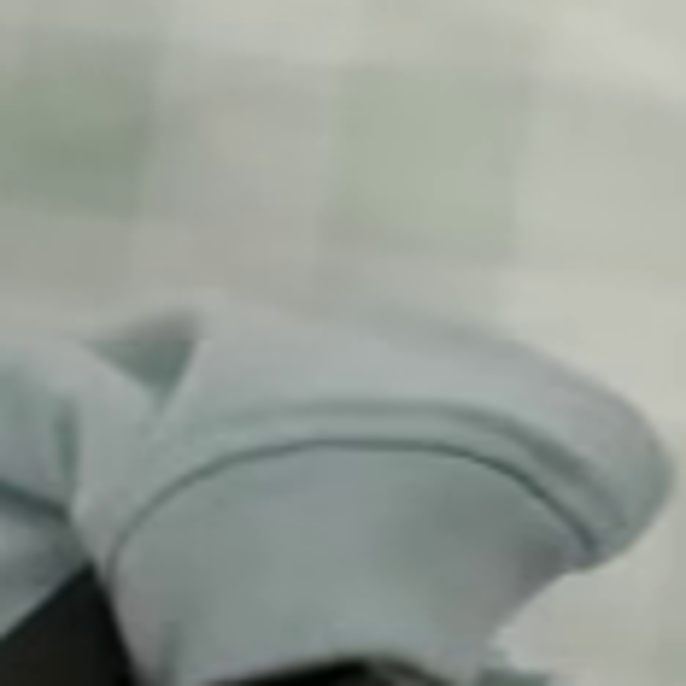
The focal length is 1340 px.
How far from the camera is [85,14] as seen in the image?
294mm

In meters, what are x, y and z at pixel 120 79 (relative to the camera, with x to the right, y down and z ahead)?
(-0.049, -0.059, 0.293)

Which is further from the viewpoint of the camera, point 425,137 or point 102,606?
point 425,137

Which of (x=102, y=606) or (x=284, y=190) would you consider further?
(x=284, y=190)

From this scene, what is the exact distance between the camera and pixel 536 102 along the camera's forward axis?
0.295 meters

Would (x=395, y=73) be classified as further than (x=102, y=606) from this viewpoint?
Yes

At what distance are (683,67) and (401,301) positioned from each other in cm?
7.7

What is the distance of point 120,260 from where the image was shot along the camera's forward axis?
28.9cm

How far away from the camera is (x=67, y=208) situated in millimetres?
289

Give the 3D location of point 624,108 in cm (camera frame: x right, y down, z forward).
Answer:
(5.9, -5.0, 29.5)

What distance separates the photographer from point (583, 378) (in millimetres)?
290

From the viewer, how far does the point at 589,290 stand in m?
0.293

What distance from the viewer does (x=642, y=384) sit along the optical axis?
29.2 centimetres

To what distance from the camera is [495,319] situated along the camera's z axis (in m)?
0.290

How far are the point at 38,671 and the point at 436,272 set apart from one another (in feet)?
0.541

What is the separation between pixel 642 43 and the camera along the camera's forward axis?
296 millimetres

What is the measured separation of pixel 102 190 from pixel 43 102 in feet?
0.079

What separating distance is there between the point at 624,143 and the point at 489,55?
0.034m

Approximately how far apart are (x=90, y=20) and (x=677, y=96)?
5.00 inches

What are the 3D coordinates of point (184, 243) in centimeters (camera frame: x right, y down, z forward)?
(-3.4, -2.2, 29.0)

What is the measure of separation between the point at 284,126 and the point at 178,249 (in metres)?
0.035
